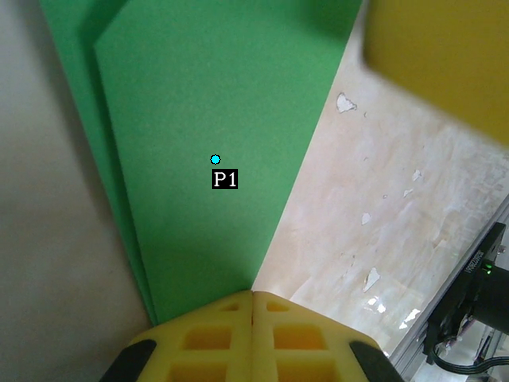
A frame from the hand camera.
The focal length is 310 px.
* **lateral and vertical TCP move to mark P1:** 0.8 cm to the left, 4.9 cm up
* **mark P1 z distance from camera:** 6.6 cm
